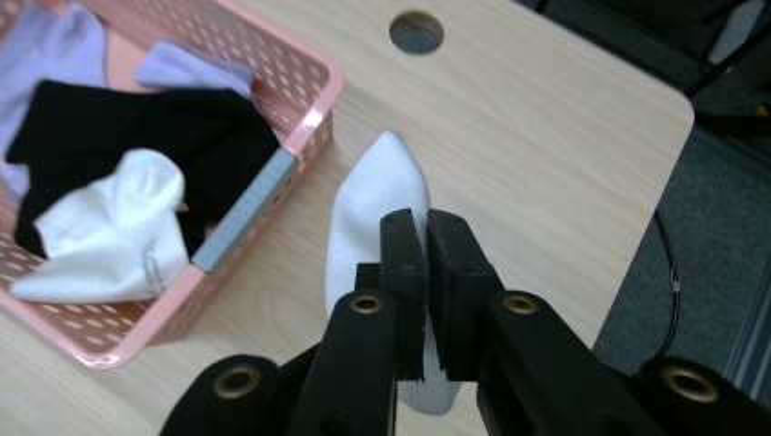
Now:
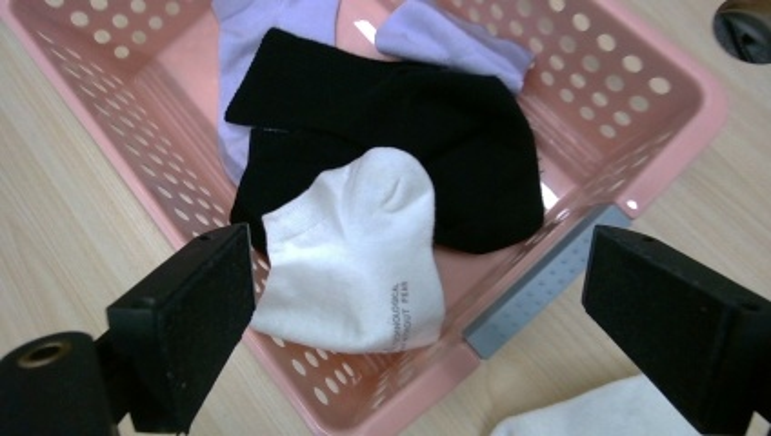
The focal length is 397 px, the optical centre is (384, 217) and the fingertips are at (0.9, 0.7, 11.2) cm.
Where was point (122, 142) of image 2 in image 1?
out of view
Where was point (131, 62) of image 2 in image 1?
out of view
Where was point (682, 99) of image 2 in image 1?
[324, 76]
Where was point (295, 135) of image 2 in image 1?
[70, 160]
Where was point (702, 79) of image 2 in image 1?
[325, 61]
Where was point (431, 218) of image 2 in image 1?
[181, 193]
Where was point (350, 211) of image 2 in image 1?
[115, 204]
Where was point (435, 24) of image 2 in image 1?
[179, 58]
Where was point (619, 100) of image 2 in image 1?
[309, 88]
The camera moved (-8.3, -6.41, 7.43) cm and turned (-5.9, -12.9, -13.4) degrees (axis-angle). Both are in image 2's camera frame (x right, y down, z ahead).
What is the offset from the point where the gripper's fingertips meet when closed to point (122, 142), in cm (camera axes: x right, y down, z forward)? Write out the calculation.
Same point in image 1: out of view, so can't triangulate
Estimated depth ≈ 19.2 cm
Right of the camera = (x − centre x) × depth / focal length = (122 − 384) × 19.2 / 397 = -12.7 cm
Down from the camera = (y − centre y) × depth / focal length = (142 − 217) × 19.2 / 397 = -3.6 cm
Offset = (right, down, depth) − fingertips = (-12.7, -3.6, 19.2) − (0.9, 0.7, 11.2) = (-13.6, -4.3, 8.0) cm
Between the fingers? no
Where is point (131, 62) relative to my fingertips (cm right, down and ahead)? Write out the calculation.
Same point in image 1: out of view, so can't triangulate
Estimated depth ≈ 27.1 cm
Right of the camera ≈ -17.5 cm
Down from the camera ≈ -10.7 cm
Offset = (right, down, depth) − fingertips = (-17.5, -10.7, 27.1) − (0.9, 0.7, 11.2) = (-18.4, -11.4, 15.9) cm
Between the fingers? no
